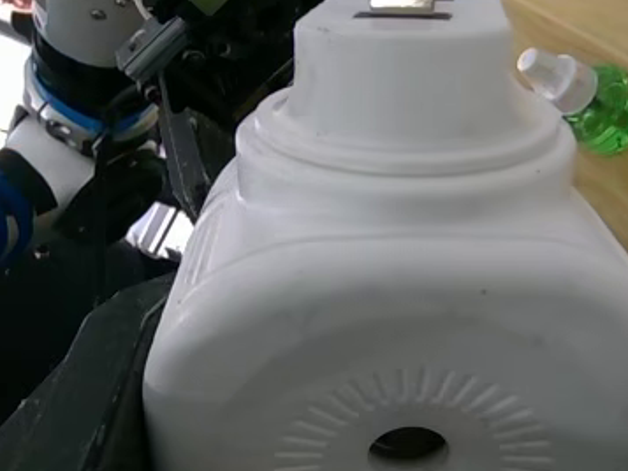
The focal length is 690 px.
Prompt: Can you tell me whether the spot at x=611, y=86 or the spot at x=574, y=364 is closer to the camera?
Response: The spot at x=574, y=364.

